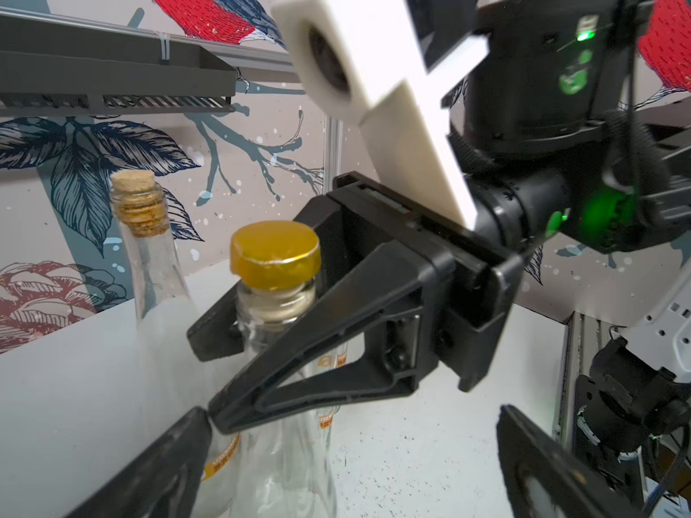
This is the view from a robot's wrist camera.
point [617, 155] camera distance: 148 millimetres
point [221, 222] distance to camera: 727 millimetres
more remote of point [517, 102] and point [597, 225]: point [597, 225]
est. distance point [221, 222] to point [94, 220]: 245 millimetres
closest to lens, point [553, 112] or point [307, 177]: point [553, 112]
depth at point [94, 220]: 528 millimetres
